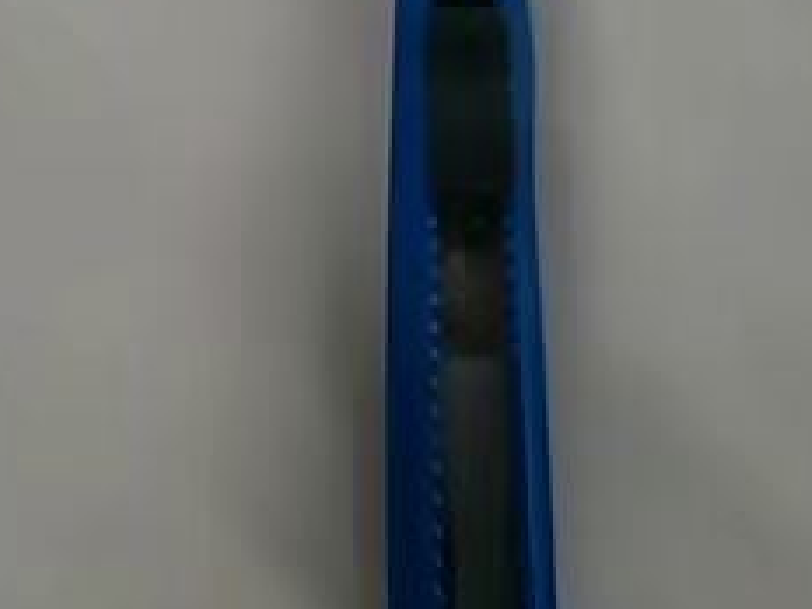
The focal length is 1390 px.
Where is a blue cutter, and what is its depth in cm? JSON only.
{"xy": [467, 372], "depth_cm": 14.2}
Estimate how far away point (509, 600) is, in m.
0.131
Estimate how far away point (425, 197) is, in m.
0.151
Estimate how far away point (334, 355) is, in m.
0.146
